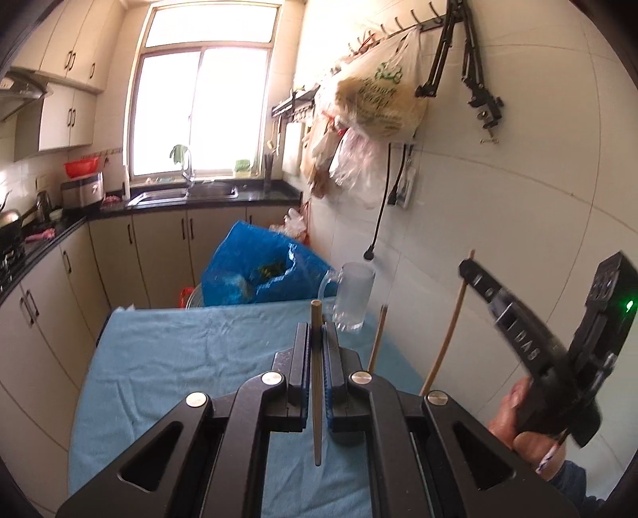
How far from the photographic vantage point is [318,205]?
4.034ft

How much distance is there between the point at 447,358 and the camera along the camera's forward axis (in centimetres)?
51.5

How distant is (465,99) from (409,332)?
0.63 metres

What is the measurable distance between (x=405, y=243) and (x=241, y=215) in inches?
41.22

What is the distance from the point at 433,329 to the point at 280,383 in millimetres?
591

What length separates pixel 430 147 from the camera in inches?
20.24

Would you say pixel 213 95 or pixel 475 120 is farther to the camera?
pixel 213 95

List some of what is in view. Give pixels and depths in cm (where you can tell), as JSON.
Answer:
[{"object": "frosted glass mug", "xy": [353, 297]}, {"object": "blue cloth", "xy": [180, 359], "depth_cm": 42.0}, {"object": "blue plastic bag", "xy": [259, 271], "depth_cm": 89.5}, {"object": "wooden chopstick", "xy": [316, 383]}]

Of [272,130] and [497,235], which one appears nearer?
[497,235]

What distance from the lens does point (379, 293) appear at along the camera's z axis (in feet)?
2.59

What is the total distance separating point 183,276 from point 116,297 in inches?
23.02

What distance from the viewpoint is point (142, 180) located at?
1.54 metres

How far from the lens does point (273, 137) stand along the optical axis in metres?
1.65

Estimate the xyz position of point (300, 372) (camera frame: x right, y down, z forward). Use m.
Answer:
(-0.006, 0.039, 0.084)

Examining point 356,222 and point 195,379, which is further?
point 356,222

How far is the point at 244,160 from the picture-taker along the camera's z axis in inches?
69.99

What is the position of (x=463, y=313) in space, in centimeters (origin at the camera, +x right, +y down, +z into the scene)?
(33.1, 10.4, 47.4)

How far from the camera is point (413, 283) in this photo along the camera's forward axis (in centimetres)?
63.6
